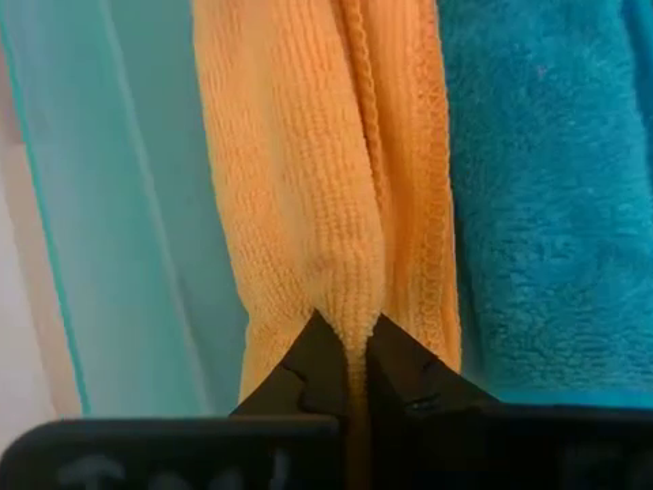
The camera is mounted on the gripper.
Query: Please tell me the depth of the spot at pixel 135,63 as seen from the camera. Answer in cm. Digits only.
Result: 16.1
Query: what's the gap in depth from the spot at pixel 376,330 to the spot at pixel 423,87
Answer in cm. Digits only.
Result: 2.3
Query: Find the depth of the spot at pixel 415,83. Answer in cm. Digits only.
Result: 11.3
Query: Camera distance of the spot at pixel 558,91 (cm)? Digits only.
Result: 13.3
Query: Tell me the depth offset from the spot at pixel 369,240 to the spot at pixel 184,257. Answer in cm. Digits only.
Result: 5.7
Query: Work out how far the spot at pixel 423,87 is from the spot at pixel 135,63. Answer in cm. Digits only.
Result: 11.1
Query: what's the real distance the spot at pixel 558,91 to the spot at pixel 415,83
Answer in cm. Digits only.
Result: 5.0
Query: Work out how far the spot at pixel 184,257 is from the spot at pixel 369,240. Answer in cm. Digits only.
Result: 8.3
